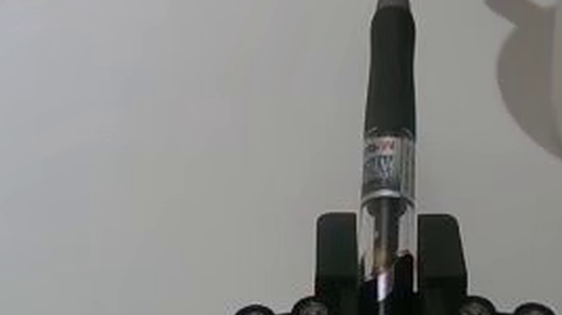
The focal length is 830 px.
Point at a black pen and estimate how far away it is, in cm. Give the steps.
Location: (388, 116)
Edge pixels: (361, 190), (414, 190)
Size in pixels = 414 − 361 = 53 px
Actual size ≈ 1.1 cm
Distance from the camera = focal length × actual size / size in pixels = 830 × 1.1 / 53 = 17.2 cm
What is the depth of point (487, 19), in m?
0.299
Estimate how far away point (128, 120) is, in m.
0.262
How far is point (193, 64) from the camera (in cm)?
28.2
